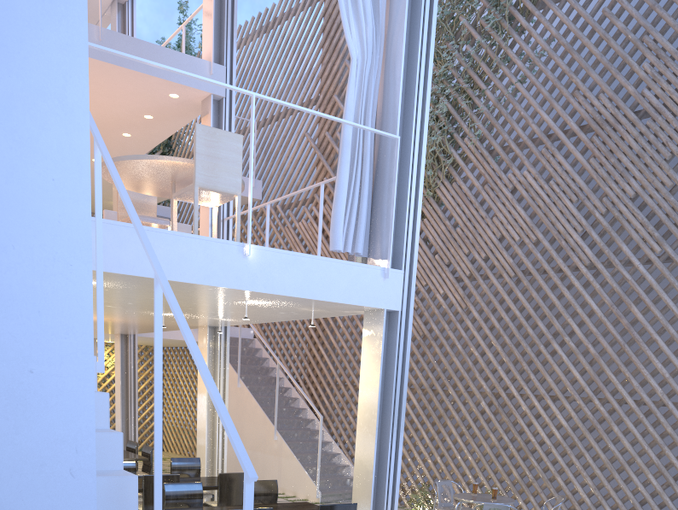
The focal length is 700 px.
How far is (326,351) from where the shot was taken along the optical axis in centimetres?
640

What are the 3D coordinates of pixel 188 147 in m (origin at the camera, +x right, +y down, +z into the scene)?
(-1.72, -1.12, 9.07)

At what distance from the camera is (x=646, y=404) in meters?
4.11

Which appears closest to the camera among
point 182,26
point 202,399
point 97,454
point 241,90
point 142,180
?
point 97,454

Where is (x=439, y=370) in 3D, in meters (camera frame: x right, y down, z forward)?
(0.73, 0.79, 5.21)

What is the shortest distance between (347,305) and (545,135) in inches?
93.2

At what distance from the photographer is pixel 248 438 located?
19.7ft

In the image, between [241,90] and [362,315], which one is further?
[362,315]

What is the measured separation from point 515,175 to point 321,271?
98.6 inches

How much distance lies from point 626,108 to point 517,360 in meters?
1.47

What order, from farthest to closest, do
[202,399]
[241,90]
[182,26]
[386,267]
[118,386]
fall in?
[118,386]
[182,26]
[202,399]
[386,267]
[241,90]

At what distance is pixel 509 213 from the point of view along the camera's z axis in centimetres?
504

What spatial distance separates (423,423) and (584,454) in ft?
4.62

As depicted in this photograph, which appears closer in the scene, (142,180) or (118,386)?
(142,180)

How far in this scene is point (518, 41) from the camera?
17.2ft

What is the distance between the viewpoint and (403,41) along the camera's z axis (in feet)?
10.9

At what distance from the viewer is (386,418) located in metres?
3.15

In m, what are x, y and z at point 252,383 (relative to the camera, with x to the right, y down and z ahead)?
(-0.78, 1.07, 6.36)

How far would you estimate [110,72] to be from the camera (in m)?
4.69

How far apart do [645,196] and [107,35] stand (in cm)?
307

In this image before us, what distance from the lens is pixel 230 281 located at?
2771mm

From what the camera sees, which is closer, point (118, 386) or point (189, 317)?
point (189, 317)

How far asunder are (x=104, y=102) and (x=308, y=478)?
2.82 metres
